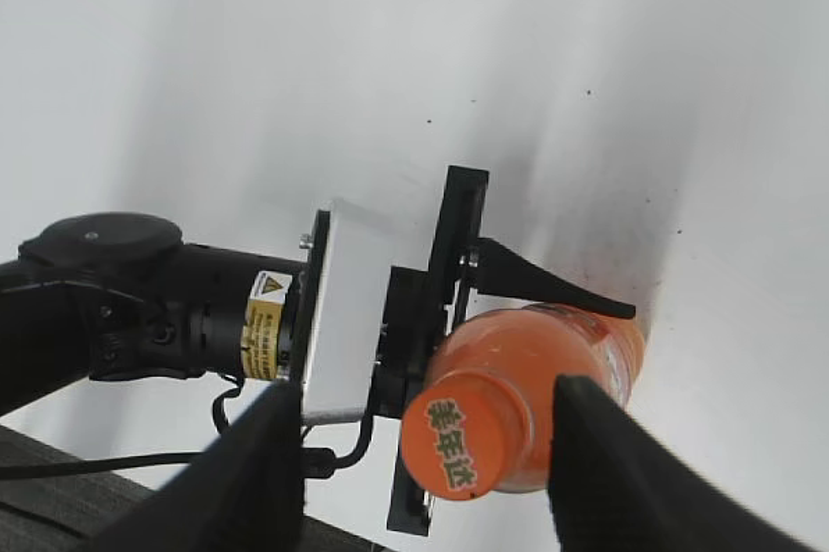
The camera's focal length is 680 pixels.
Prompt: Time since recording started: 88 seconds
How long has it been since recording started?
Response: It has been 88 seconds since recording started.

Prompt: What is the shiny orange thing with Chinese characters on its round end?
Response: It is an orange drink bottle.

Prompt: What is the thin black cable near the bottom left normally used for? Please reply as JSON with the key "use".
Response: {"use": "carrying power or signals"}

Prompt: tool tip to the cap at (454, 444), distance please
Answer in centimeters. Leave out the unit.
Response: 4.4

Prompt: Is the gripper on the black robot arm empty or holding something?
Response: Holding something

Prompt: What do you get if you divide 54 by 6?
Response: Dividing 54 by 6 gives 9.

